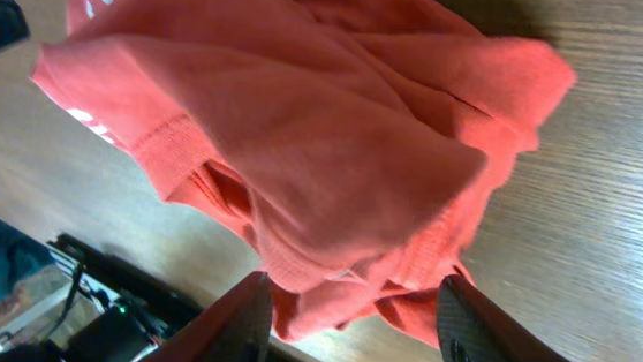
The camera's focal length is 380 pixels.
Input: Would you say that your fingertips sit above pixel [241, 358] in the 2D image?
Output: Yes.
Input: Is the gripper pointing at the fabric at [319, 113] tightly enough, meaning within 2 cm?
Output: No.
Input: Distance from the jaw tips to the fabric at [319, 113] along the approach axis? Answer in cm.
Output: 2 cm.
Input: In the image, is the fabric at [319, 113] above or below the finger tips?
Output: Above.
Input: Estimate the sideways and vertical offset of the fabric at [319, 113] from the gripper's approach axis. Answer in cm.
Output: Left by 1 cm, then up by 4 cm.
